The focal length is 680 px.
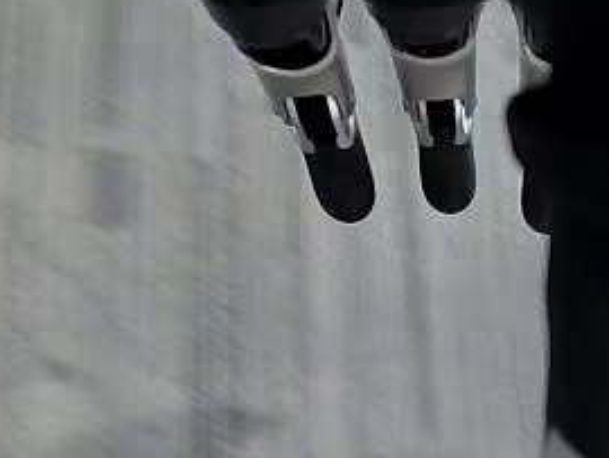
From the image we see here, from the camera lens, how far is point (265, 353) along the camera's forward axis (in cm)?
55.9

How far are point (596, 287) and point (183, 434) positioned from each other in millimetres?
508

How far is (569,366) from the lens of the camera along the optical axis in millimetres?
59

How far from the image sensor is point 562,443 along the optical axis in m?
0.064

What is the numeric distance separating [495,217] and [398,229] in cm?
9.5

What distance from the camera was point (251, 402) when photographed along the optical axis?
21.40 inches

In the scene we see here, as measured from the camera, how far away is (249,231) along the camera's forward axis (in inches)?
23.27

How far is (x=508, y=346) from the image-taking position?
58.1 cm

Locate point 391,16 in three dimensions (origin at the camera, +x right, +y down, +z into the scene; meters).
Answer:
(0.019, -0.044, 0.150)

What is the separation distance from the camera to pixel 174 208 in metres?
0.589

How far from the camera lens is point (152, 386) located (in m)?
0.537

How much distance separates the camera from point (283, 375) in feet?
1.816

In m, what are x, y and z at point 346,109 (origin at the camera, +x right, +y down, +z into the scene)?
(0.010, -0.026, 0.153)

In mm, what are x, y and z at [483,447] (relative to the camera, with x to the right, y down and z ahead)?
(150, 186, 548)
